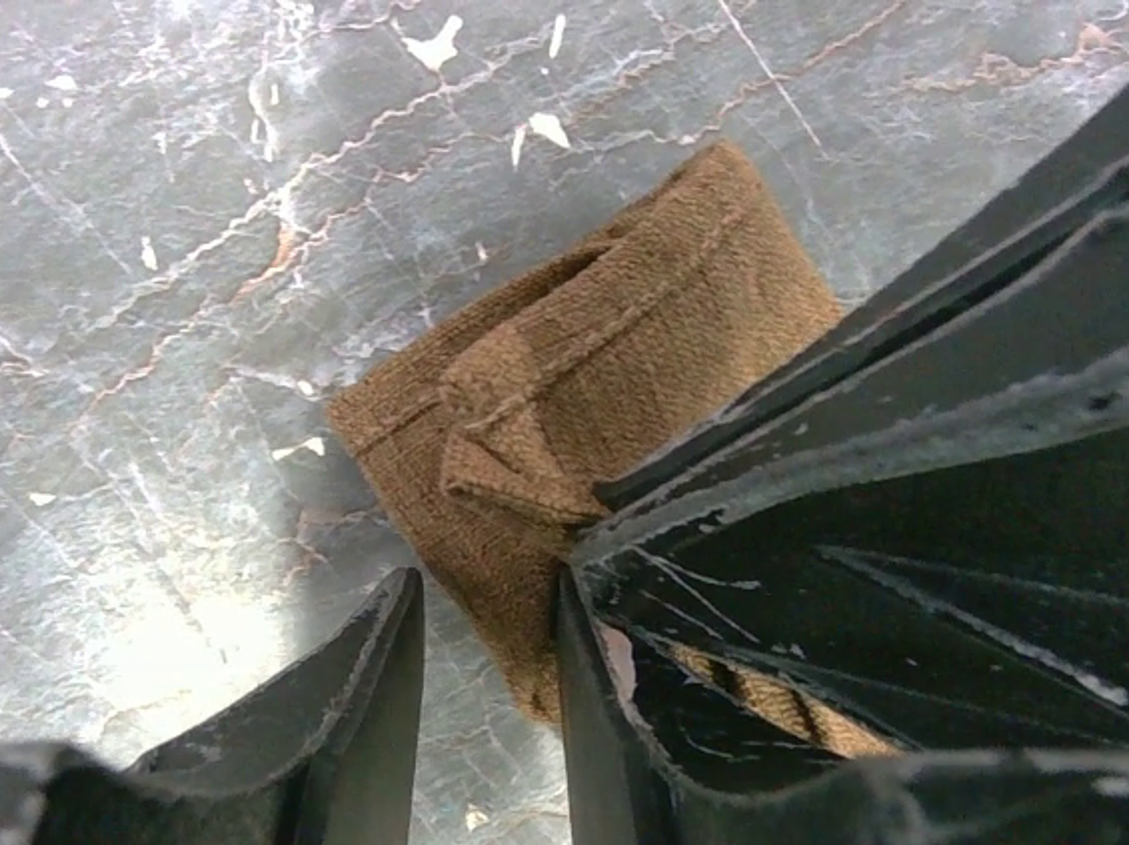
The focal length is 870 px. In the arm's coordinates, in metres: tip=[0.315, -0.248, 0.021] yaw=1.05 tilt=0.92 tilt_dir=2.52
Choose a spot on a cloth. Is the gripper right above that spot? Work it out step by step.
Cloth: pixel (558, 380)
Where the gripper would land: (488, 590)
Gap right in the picture: about 0.007 m
Gap up in the picture: about 0.032 m
Picture right, in the arm's axes = (cos(yaw), sin(yaw)) = (cos(1.05), sin(1.05)) = (0.498, 0.867)
Picture up, in the arm's axes = (-sin(yaw), cos(yaw)) = (-0.867, 0.498)
Move = gap right * picture right + gap up * picture up = 0.007 * (0.498, 0.867) + 0.032 * (-0.867, 0.498) = (-0.024, 0.022) m
New position = tip + move = (0.315, -0.248) + (-0.024, 0.022) = (0.291, -0.226) m
Length of the move = sqrt((-0.024)^2 + 0.022^2) = 0.033 m
Lined up (within 0.02 m)? 0.033 >= 0.02, so no
